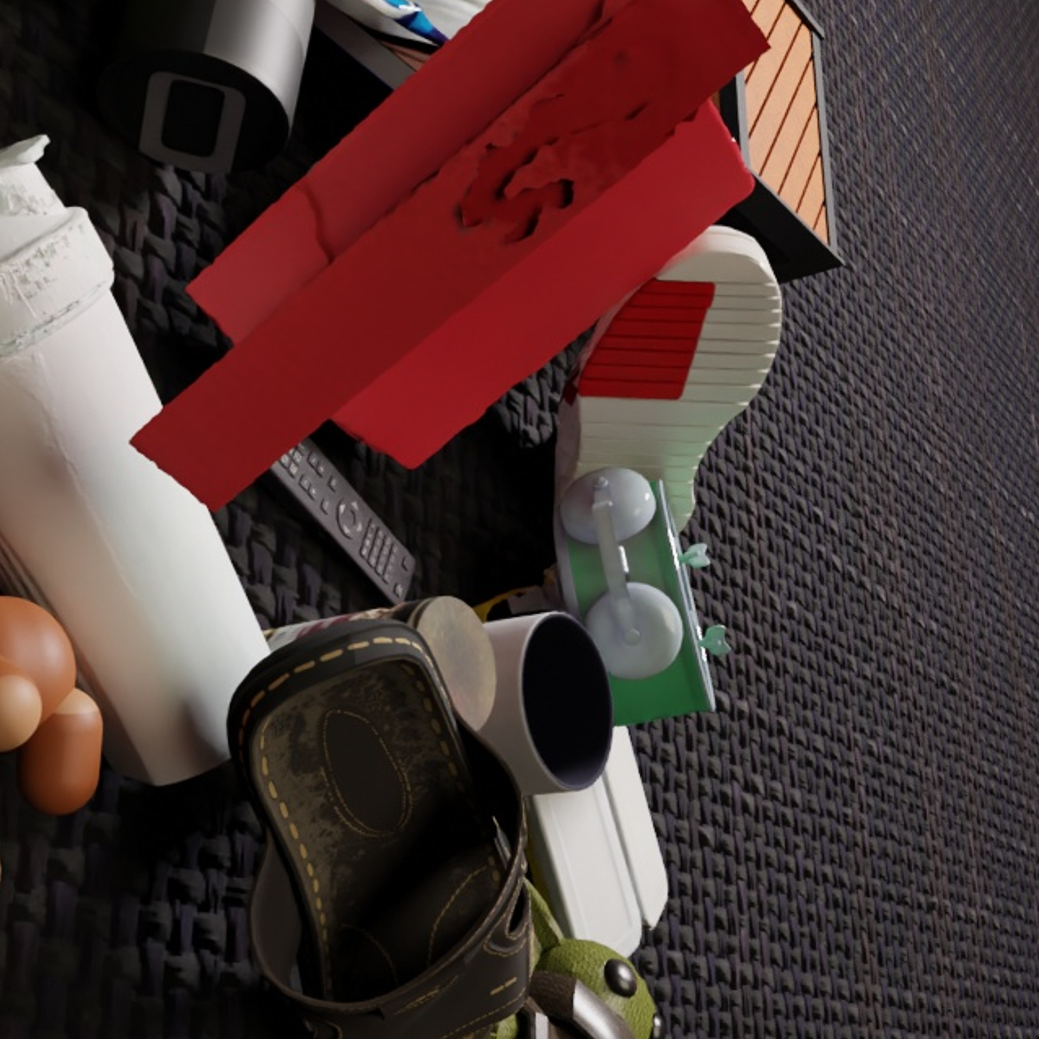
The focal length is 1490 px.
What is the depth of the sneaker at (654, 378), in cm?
79.7
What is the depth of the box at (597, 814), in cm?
81.5
